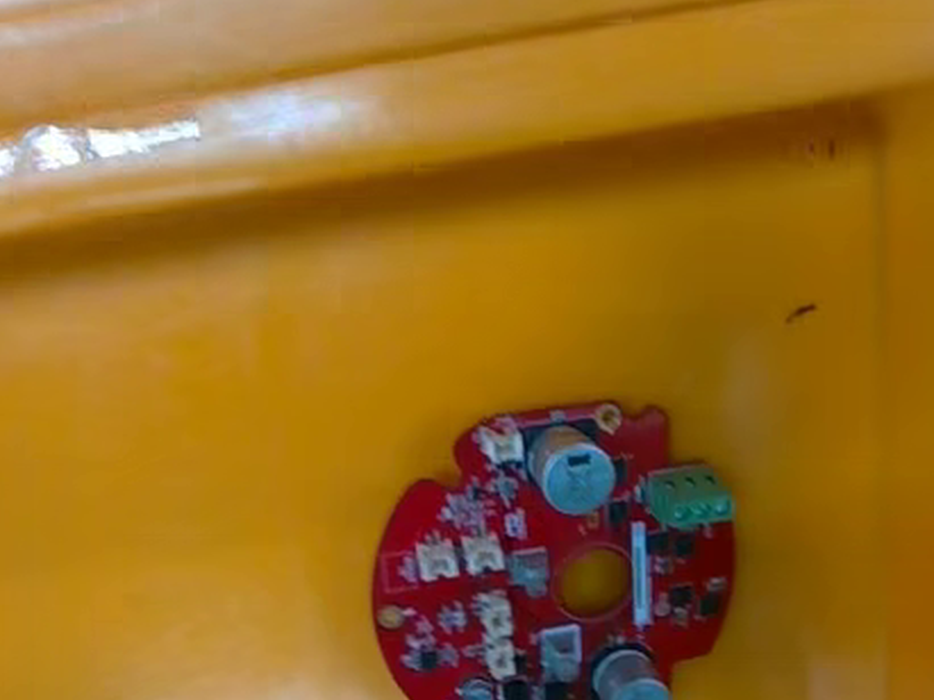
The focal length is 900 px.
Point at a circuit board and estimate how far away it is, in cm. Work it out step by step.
Pixel: (471, 592)
Edges: (374, 606), (732, 559)
Size in pixels = sqrt((732 - 374)^2 + (606 - 559)^2) = 361 px
Real size ≈ 9.0 cm
Distance from the camera = focal length * real size / size in pixels = 900 * 9.0 / 361 = 22.4 cm
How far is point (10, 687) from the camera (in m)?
0.231
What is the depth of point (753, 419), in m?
0.217
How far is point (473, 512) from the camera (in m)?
0.206
